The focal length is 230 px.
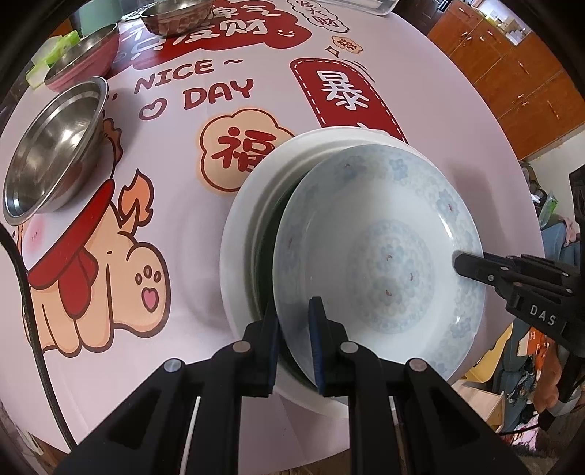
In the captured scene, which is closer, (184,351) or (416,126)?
(184,351)

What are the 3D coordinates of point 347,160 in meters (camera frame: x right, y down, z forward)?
(0.037, -0.057, 0.135)

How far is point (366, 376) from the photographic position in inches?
2.38

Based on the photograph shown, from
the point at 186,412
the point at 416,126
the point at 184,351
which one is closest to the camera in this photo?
the point at 186,412

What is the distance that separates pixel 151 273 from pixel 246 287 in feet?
0.234

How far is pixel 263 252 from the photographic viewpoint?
0.133 meters

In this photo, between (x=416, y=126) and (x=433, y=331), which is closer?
(x=433, y=331)

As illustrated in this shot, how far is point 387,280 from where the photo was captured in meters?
0.144

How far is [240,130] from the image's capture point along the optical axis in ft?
0.541

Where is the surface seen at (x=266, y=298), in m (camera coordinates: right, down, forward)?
(-0.014, 0.029, 0.127)

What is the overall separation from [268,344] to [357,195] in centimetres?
11.1

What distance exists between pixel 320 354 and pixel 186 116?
205 millimetres

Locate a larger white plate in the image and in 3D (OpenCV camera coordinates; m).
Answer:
(241,237), at (-0.029, -0.006, 0.131)

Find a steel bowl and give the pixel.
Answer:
[51, 145]

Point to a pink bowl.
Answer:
(84, 54)

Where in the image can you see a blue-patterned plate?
(384, 255)

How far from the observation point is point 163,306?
13.1 centimetres

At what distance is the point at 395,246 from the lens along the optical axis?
0.492 ft

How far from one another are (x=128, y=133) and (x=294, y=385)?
0.801 ft

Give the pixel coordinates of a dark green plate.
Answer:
(268, 255)

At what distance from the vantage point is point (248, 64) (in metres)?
0.184

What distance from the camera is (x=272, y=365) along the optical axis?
0.073 m
